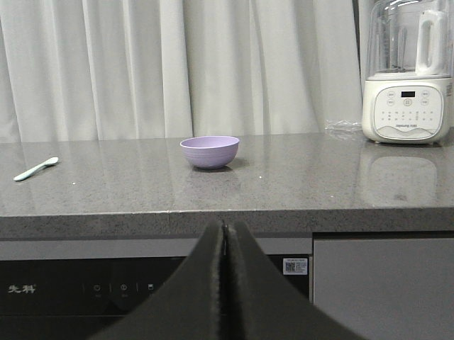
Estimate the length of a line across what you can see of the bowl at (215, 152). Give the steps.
Actual span ≈ 11.5 cm
Endpoints: (183, 152), (236, 152)
Span in the image = 236 − 183 = 53 px
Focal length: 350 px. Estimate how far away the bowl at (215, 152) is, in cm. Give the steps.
Distance from the camera = focal length × actual span ÷ span in the image = 350 × 11.5 ÷ 53 = 75.9 cm
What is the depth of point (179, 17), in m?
1.083
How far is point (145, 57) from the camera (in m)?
1.135
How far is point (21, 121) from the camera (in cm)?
121.5
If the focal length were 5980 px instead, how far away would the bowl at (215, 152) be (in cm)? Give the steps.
Distance from the camera = focal length × actual span ÷ span in the image = 5980 × 11.5 ÷ 53 = 1297.5 cm
